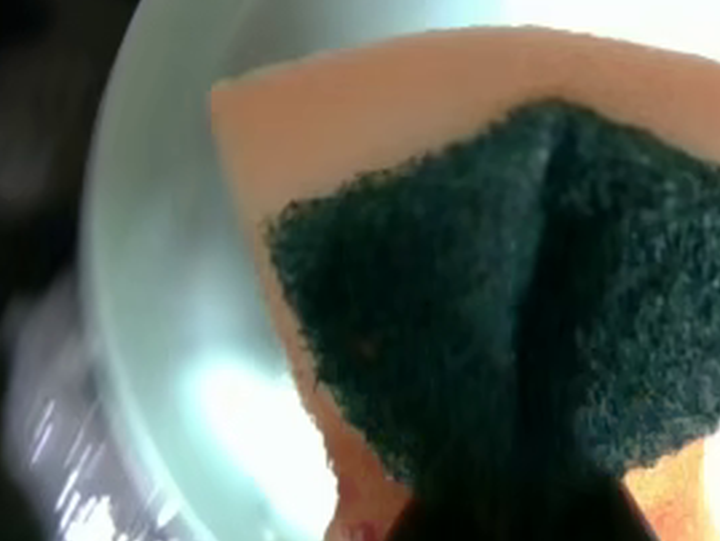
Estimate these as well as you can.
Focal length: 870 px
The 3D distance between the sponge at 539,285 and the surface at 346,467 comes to 2.6 centimetres.
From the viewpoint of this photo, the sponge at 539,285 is 7.8 centimetres away.
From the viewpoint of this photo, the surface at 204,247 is 16.7 centimetres away.
